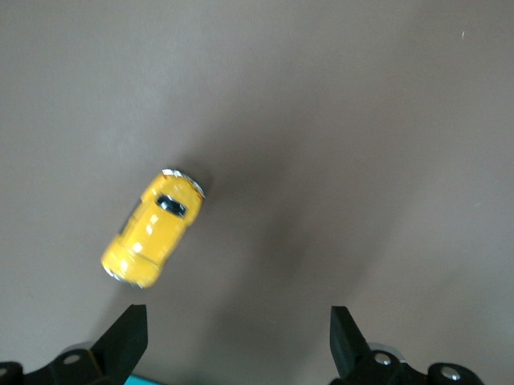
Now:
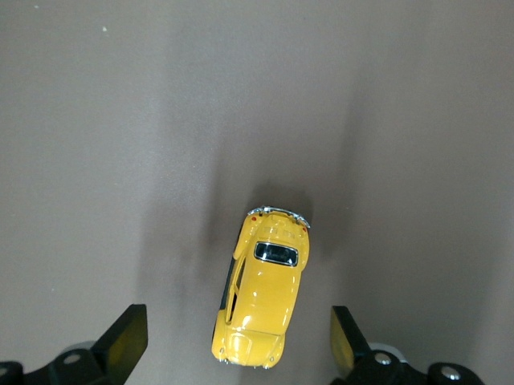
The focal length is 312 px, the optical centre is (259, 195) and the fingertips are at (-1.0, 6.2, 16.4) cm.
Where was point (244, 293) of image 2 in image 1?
[140, 226]
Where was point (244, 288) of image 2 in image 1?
[141, 223]
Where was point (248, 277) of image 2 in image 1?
[146, 217]
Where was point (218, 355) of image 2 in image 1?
[105, 266]
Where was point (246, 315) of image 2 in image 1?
[137, 243]
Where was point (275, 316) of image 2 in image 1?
[157, 250]
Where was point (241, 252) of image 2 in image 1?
[148, 197]
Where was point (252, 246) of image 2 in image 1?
[156, 196]
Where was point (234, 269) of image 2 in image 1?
[139, 208]
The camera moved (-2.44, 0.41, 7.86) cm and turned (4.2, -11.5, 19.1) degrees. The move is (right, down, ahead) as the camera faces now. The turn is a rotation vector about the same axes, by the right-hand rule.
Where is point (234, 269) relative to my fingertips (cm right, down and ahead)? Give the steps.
Match in image 1: (139, 208)
Lens distortion: small, but the point shifts too little to triangulate reliably
Depth by eye ≈ 19.7 cm
Right of the camera = (x - centre x) * depth / focal length = (234 - 259) * 19.7 / 312 = -1.6 cm
Down from the camera = (y - centre y) * depth / focal length = (269 - 195) * 19.7 / 312 = 4.7 cm
Offset = (right, down, depth) - fingertips = (-1.6, 4.7, 19.7) - (-1.0, 6.2, 16.4) = (-0.6, -1.5, 3.3) cm
Would the fingertips close on that exact spot? no
